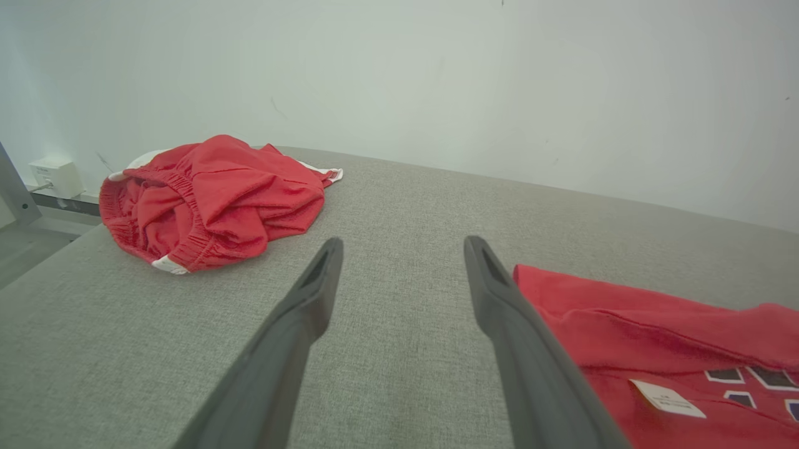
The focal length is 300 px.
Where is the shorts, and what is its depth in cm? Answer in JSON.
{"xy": [212, 199], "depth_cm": 23.1}
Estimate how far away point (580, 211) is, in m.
0.377
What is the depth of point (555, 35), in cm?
49.5
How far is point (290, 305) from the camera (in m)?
0.077
